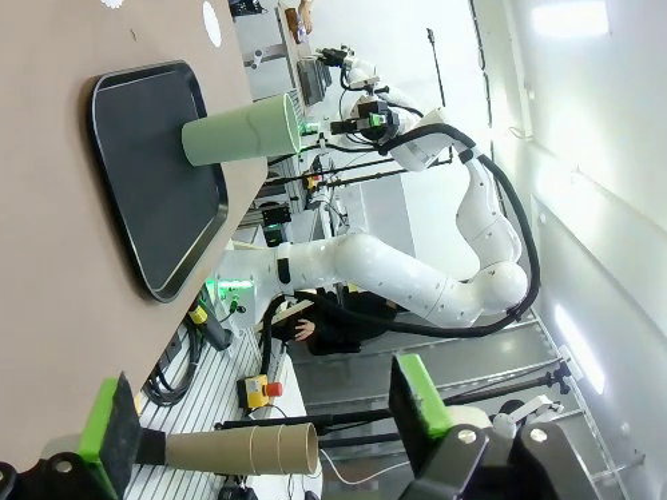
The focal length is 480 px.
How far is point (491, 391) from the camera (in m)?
0.711
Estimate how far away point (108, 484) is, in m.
0.086
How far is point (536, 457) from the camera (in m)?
0.075
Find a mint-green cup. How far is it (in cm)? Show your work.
Pixel: (261, 129)
Edge pixels: (236, 109), (243, 158)
Size in the image = sqrt((243 - 236)^2 + (158 - 109)^2) = 49 px
Real size ≈ 6.9 cm
Depth = focal length * real size / size in the image = 480 * 6.9 / 49 = 67.6 cm
